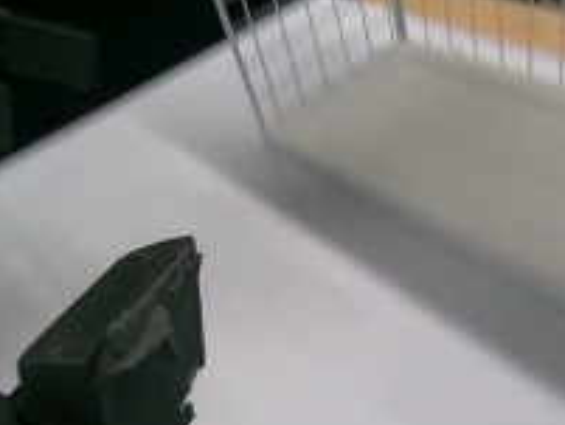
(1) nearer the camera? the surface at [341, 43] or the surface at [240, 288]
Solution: the surface at [240, 288]
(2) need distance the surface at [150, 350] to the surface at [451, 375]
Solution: approximately 22.6 cm
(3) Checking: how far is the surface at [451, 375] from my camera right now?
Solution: approximately 27.6 cm
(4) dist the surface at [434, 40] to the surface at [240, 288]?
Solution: approximately 28.2 cm
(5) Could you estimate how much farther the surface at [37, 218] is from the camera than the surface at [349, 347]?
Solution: approximately 15.0 cm
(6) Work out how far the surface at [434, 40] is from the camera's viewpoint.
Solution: approximately 50.4 cm
